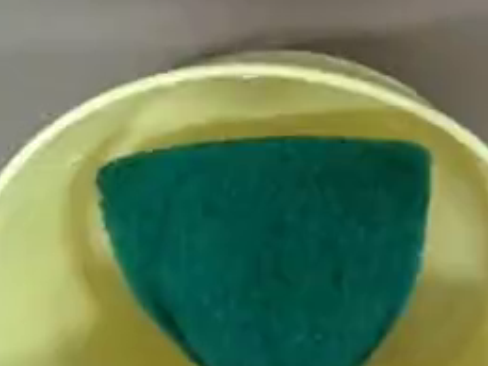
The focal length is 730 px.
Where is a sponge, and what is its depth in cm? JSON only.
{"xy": [268, 244], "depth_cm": 13.1}
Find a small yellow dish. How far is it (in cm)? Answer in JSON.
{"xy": [44, 327], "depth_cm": 15.8}
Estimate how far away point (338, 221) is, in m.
0.13
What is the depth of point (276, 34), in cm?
16.1
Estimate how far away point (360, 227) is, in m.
0.13
